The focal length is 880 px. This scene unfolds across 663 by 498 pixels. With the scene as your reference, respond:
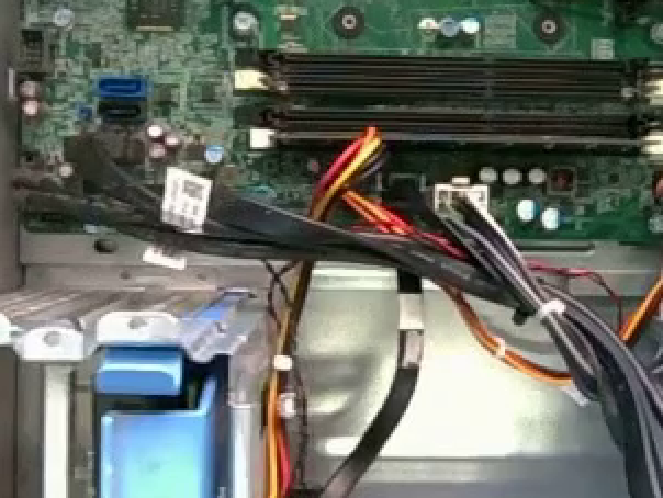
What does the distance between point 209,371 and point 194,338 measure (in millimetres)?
12

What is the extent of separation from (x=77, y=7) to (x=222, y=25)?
0.05m

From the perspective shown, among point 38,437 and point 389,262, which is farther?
point 38,437

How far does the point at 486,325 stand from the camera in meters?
0.34

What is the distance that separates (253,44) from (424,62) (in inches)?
2.50

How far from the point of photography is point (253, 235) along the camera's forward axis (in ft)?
0.85

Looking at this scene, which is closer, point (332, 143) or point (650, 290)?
point (332, 143)

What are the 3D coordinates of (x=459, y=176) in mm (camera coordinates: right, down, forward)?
(47, -26, 314)

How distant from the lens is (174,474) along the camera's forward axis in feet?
0.61

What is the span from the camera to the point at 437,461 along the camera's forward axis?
34.5cm

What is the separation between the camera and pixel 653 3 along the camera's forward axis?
1.042 feet

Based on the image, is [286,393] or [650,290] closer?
[286,393]

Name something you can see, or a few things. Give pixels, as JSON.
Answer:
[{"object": "flat black wire", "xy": [378, 444]}]

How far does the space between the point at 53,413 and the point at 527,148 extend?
199 millimetres

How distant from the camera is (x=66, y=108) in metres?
0.32

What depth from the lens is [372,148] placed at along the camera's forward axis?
260 mm

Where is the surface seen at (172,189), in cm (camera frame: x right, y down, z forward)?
(-4.5, -1.7, 25.0)

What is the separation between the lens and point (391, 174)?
303 mm
